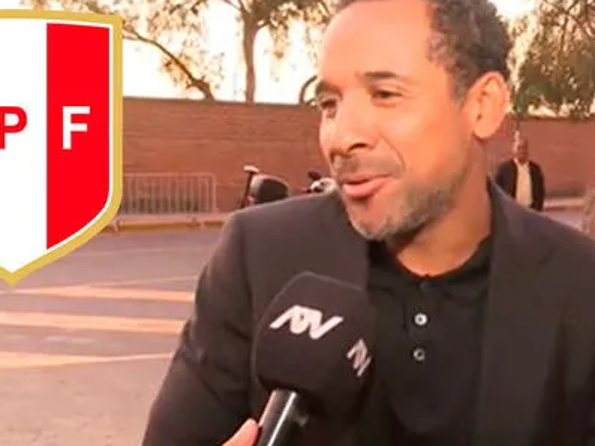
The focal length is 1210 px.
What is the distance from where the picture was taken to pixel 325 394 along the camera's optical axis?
140 centimetres

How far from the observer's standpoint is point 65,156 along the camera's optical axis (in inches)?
657

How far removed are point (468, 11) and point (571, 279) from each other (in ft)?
1.33

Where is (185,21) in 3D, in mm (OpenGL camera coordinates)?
(-2103, 3772, -22663)

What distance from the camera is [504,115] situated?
5.74 ft

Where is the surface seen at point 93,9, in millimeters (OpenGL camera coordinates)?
(-3727, 3905, -22142)

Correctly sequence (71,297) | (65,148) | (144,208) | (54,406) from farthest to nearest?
(144,208)
(65,148)
(71,297)
(54,406)

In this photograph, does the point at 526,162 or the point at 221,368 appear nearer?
the point at 221,368

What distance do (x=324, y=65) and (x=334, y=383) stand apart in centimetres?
48

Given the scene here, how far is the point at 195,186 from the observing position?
68.6ft

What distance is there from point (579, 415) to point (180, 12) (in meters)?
21.5

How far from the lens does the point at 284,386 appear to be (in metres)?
1.41

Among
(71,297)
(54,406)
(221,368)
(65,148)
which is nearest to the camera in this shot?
(221,368)

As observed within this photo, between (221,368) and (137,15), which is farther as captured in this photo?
(137,15)

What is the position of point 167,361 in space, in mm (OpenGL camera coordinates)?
(-855, -909, -7939)

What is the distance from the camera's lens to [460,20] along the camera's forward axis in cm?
168

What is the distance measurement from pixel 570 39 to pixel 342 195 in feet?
38.5

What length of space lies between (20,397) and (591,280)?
5.53 meters

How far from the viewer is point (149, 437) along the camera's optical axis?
1699mm

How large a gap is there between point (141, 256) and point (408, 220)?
12.8 m

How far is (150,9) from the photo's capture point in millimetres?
22599

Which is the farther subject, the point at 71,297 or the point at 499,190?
the point at 71,297

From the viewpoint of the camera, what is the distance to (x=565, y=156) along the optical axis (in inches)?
1051
